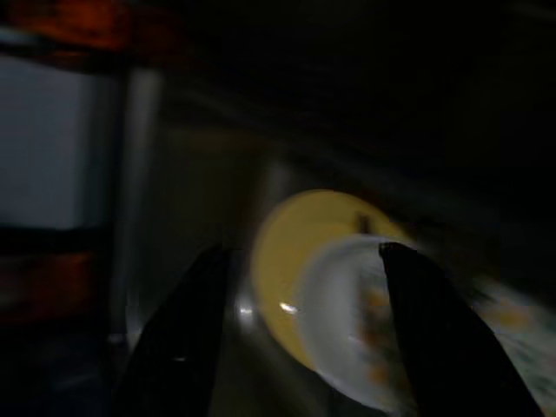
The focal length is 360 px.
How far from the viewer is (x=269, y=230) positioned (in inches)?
15.89

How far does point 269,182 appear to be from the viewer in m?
0.42

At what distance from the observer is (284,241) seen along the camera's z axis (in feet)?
1.28

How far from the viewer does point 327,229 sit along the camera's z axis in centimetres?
34.2

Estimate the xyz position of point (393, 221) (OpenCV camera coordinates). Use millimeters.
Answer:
(89, 12, 287)

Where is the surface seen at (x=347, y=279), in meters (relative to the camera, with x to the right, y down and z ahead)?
(0.058, 0.063, 0.314)

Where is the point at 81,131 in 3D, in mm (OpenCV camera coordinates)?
(-247, -93, 432)

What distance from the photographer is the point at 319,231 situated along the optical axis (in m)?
0.35

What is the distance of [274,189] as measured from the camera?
416 millimetres

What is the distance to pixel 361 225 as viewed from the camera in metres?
0.31

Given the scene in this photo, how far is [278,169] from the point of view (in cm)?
41.0

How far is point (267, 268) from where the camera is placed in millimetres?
409
